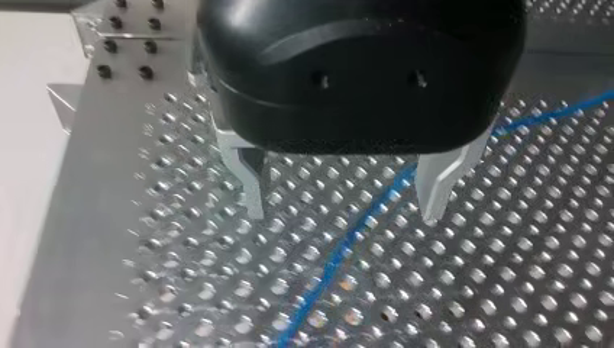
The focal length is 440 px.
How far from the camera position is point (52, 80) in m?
0.37

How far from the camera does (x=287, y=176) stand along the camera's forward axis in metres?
0.29

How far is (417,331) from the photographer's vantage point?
0.24 m

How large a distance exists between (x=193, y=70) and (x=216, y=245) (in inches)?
5.97

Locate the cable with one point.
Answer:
(351, 235)

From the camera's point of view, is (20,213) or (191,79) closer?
(20,213)

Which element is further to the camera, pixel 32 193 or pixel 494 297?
pixel 32 193

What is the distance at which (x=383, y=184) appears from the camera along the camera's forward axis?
0.984ft

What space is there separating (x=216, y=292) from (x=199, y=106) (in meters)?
0.14

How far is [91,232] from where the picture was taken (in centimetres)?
25.3

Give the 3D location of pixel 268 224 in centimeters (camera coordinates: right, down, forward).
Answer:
(-2.7, 2.2, 27.1)

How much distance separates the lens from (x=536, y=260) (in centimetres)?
28.1

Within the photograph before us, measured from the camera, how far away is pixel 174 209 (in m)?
0.27

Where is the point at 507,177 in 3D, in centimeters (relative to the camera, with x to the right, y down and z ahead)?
(14.1, -0.7, 31.8)

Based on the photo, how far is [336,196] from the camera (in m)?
0.29

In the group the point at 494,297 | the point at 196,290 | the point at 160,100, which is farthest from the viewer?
the point at 160,100

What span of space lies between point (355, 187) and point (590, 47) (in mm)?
308

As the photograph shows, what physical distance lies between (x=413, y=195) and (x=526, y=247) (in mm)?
78
